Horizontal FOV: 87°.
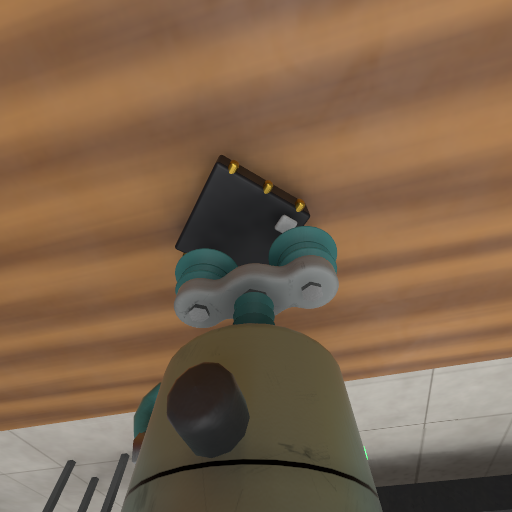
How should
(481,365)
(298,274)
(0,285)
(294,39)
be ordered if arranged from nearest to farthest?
(298,274) < (294,39) < (0,285) < (481,365)

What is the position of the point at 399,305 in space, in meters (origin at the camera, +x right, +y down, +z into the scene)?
(0.114, 0.039, 0.216)

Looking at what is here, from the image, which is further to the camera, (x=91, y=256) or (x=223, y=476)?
(x=91, y=256)

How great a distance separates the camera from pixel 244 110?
14.2cm

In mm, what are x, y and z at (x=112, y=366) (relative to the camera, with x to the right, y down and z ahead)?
(-136, 105, 257)

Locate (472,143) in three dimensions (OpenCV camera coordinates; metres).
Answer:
(0.121, -0.063, 0.151)

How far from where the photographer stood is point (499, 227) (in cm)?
17.9

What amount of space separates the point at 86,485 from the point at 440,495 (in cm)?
302.6

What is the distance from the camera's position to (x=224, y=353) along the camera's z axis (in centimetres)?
6.1

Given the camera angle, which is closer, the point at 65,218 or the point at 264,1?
the point at 264,1

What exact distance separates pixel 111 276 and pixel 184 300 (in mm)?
117

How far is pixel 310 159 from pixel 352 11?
65mm

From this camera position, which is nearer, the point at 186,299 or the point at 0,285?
the point at 186,299

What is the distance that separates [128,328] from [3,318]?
10.0 cm

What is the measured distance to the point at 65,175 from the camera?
6.31 inches

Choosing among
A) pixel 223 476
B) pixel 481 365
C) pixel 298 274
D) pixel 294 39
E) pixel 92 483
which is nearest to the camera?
pixel 223 476

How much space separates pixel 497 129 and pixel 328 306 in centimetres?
14.8

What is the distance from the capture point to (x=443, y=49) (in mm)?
129

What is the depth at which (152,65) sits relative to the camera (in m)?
0.132

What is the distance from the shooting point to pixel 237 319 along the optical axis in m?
0.097

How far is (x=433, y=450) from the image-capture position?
2195 mm

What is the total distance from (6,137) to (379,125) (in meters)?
0.204

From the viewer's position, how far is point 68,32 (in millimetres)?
125
